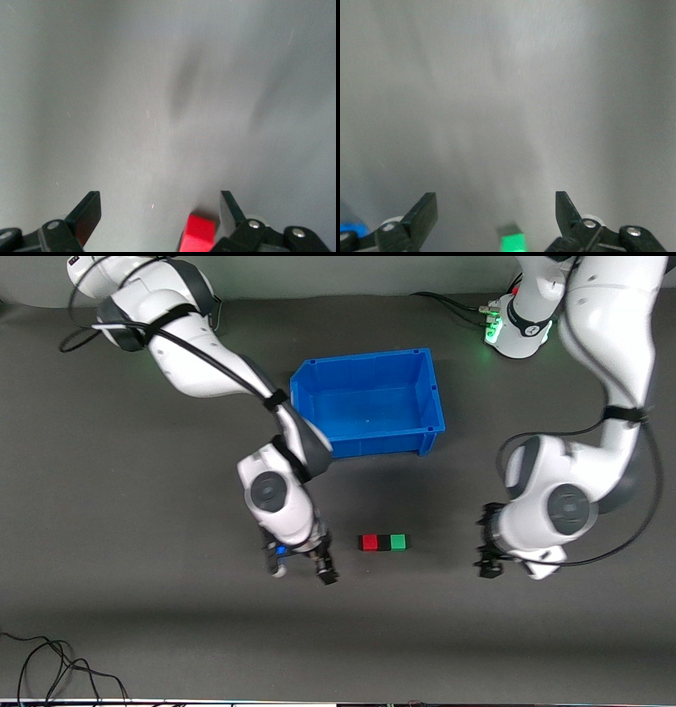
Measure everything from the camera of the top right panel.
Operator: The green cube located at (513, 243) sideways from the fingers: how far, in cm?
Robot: Right: 1.6 cm
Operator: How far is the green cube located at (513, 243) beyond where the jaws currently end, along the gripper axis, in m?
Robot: 0.148 m
